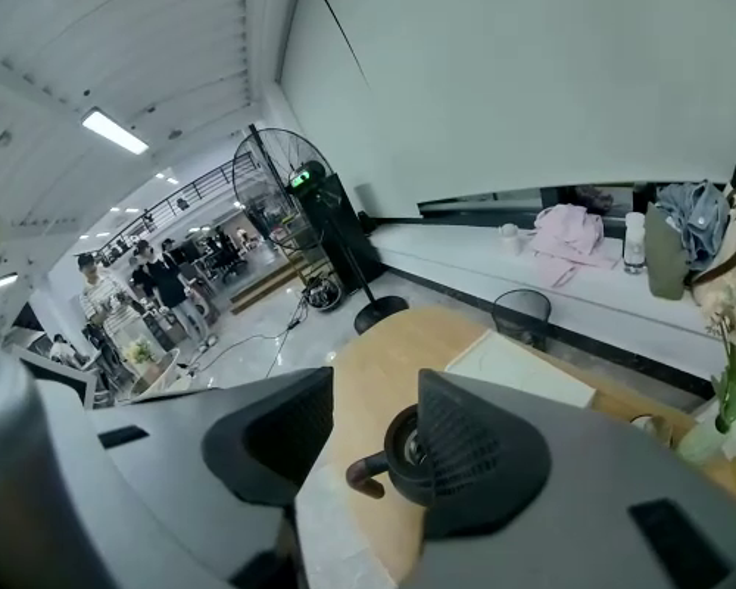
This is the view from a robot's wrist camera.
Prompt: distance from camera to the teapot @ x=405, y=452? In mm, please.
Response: roughly 206 millimetres

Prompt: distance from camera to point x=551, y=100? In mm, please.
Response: roughly 408 millimetres

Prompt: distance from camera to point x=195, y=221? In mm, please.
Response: roughly 3671 millimetres

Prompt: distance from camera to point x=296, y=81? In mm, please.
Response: roughly 1545 millimetres

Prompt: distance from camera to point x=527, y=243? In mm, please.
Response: roughly 736 millimetres

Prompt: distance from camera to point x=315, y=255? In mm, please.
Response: roughly 2637 millimetres

